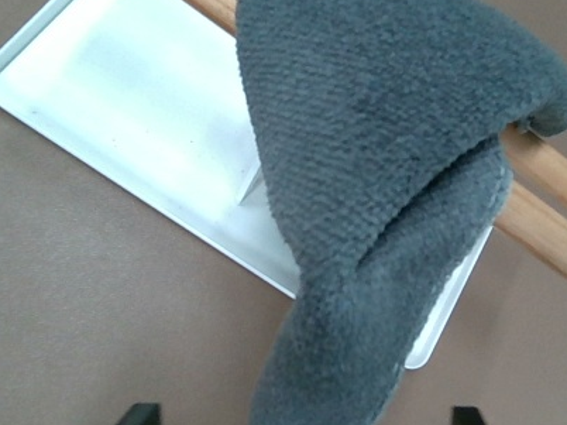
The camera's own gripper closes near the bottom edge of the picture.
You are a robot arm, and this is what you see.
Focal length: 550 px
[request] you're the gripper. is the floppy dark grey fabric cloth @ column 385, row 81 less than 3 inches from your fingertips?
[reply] Nope.
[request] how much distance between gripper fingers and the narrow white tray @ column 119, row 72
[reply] 7.2 inches.
